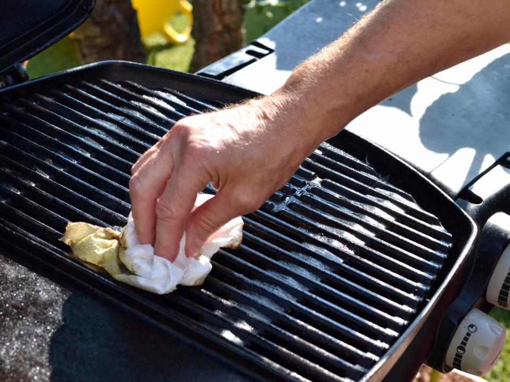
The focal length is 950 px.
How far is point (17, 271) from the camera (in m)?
0.753
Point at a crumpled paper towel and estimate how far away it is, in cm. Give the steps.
Position in the image: (143, 255)
Opposite edges: (61, 240), (240, 244)
Size in pixels = sqrt((240 - 61)^2 + (244 - 240)^2) = 179 px
Actual size: about 14.2 cm
Depth = focal length * actual size / size in pixels = 950 * 14.2 / 179 = 75.4 cm
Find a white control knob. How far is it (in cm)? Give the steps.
Position in the image: (476, 344)
Opposite edges: (462, 370), (490, 317)
Size in pixels = sqrt((490 - 462)^2 + (370 - 317)^2) = 60 px
Actual size: about 5.1 cm
Depth = focal length * actual size / size in pixels = 950 * 5.1 / 60 = 80.8 cm
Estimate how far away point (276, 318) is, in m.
0.744
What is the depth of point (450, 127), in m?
0.956
